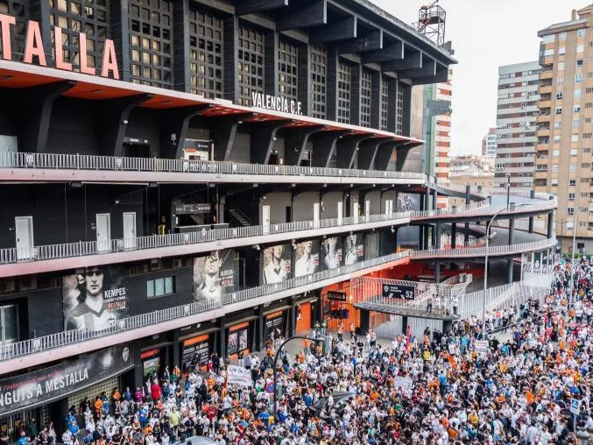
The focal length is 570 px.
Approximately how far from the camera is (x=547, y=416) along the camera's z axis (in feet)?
73.1

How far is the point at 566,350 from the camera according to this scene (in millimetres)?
32847

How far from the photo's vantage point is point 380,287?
4342 centimetres

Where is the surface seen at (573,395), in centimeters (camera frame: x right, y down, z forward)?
(1104, 695, 2355)

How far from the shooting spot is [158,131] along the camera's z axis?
30315mm

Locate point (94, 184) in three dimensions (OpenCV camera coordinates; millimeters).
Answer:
(-9218, -1740, 25589)

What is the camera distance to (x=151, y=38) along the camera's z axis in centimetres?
2981

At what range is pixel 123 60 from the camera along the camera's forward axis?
26.9 metres

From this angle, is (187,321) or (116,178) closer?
(116,178)

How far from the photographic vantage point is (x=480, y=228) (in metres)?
75.7

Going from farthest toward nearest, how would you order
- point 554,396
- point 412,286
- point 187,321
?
point 412,286, point 187,321, point 554,396

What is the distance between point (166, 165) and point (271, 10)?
53.0 feet

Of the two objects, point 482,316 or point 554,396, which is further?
point 482,316

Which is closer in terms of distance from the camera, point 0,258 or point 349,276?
point 0,258

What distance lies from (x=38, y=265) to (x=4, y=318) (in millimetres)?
3046

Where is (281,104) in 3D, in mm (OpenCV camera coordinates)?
(-1072, -8106, 39982)

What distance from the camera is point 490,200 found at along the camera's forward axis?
214 ft

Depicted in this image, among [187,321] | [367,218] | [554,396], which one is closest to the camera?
[554,396]

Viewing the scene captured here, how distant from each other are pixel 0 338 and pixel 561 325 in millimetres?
33145

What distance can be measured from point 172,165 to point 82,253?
6.75 meters

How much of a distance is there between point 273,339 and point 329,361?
7.92 metres

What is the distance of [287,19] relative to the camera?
39456mm

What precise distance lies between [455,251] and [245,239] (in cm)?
2779
